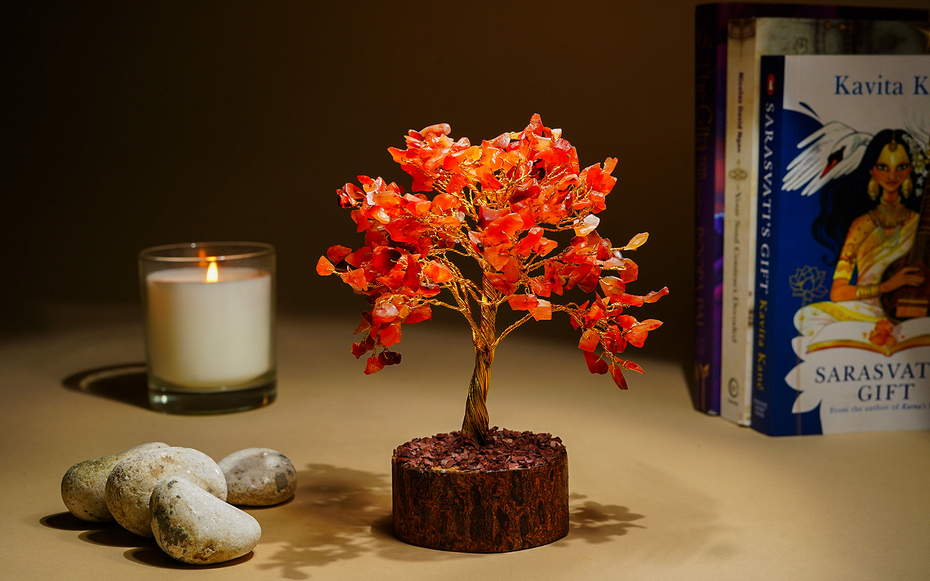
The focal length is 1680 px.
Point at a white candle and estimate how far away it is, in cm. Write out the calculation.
Position in the image: (209, 326)
Edges: (149, 333), (271, 319)
Span in pixels = sqrt((271 - 149)^2 + (333 - 319)^2) = 123 px
Physical span: about 6.8 cm
Distance from the camera = focal length * physical span / span in pixels = 1680 * 6.8 / 123 = 92.9 cm
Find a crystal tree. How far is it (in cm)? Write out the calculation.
Position in the image: (500, 243)
Edges: (342, 204), (665, 290)
Span in pixels = sqrt((665 - 342)^2 + (290 - 204)^2) = 334 px
Physical span: about 13.8 cm
Distance from the camera = focal length * physical span / span in pixels = 1680 * 13.8 / 334 = 69.4 cm
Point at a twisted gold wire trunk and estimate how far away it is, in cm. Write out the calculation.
Position in the image: (481, 370)
Edges: (475, 441), (486, 279)
Span in pixels = sqrt((486 - 475)^2 + (441 - 279)^2) = 162 px
Physical span: about 7.1 cm
Distance from the camera = focal length * physical span / span in pixels = 1680 * 7.1 / 162 = 73.6 cm
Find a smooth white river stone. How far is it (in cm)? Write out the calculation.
Position in the image: (153, 472)
Edges: (107, 502), (213, 461)
Span in pixels = sqrt((213 - 107)^2 + (502 - 461)^2) = 114 px
Physical span: about 4.9 cm
Distance from the camera = focal length * physical span / span in pixels = 1680 * 4.9 / 114 = 72.2 cm
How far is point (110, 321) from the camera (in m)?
1.15
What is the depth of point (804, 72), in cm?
86.2
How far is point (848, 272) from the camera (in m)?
0.89
